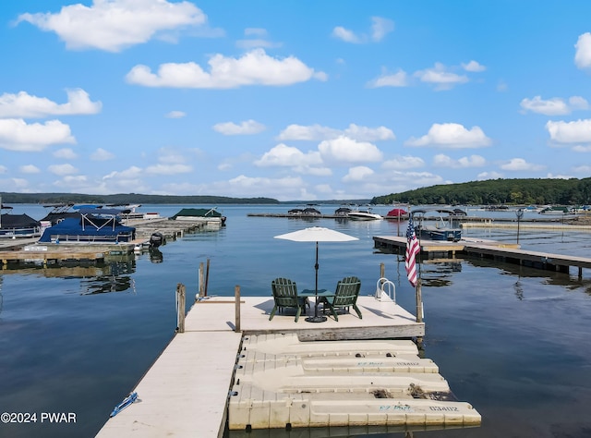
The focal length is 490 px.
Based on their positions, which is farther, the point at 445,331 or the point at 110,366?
the point at 445,331

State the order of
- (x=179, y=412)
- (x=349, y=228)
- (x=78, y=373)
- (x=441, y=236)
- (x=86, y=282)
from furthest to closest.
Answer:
(x=349, y=228) → (x=441, y=236) → (x=86, y=282) → (x=78, y=373) → (x=179, y=412)

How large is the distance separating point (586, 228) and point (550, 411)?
230 ft

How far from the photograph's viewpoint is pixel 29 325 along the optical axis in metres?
16.3

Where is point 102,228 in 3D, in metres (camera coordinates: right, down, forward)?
(-15.32, 0.77, 38.41)

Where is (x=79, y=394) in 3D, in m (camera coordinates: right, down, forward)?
(-4.73, 3.84, 10.65)

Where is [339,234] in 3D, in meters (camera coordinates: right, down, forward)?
(1.32, 0.46, 14.58)

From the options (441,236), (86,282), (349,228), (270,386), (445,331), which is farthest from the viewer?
(349,228)

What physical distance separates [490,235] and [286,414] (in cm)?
5582

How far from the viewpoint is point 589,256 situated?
1422 inches

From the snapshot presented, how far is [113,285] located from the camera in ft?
80.1

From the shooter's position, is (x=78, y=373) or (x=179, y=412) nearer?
(x=179, y=412)

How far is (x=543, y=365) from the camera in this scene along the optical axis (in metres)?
12.5

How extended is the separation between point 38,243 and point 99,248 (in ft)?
14.5

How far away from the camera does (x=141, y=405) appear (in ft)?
27.2

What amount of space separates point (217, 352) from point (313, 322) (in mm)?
3336

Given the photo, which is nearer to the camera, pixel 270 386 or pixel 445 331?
pixel 270 386

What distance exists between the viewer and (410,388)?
1008cm

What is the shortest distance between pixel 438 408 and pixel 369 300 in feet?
25.2

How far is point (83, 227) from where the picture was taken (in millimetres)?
38406

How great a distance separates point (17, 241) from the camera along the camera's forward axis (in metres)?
40.8

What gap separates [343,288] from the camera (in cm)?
1389

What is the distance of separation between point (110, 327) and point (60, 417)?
6702 mm
